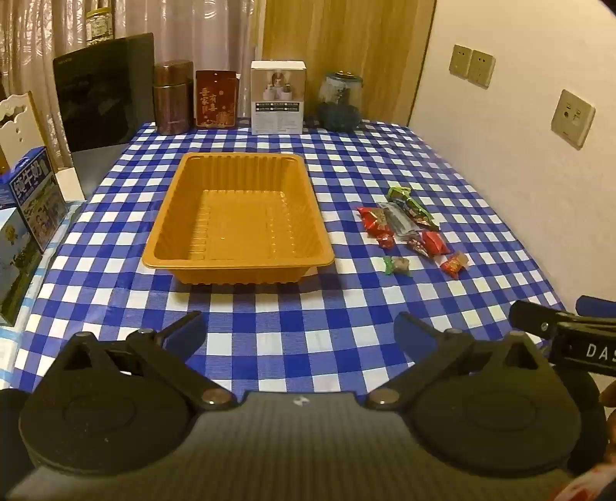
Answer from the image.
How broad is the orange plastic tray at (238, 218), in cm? roughly 21.7 cm
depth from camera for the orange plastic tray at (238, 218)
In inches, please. roughly 18.0 in
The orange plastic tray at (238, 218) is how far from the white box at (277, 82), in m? roughly 0.389 m
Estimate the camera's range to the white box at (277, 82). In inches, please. roughly 24.4 in
